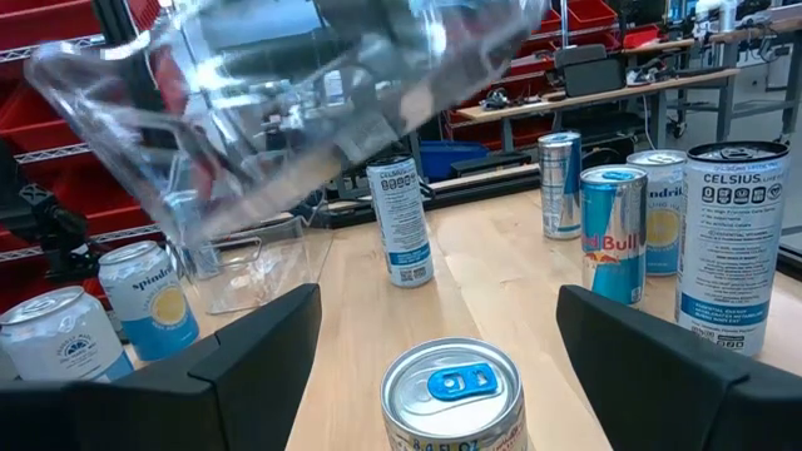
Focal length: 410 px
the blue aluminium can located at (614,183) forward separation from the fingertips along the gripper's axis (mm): 224
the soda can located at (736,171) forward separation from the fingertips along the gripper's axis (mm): 158
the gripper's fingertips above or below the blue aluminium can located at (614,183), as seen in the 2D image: below
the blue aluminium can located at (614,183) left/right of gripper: right
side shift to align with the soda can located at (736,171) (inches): right 8.0
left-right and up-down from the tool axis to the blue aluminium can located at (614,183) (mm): right 160 / down 26
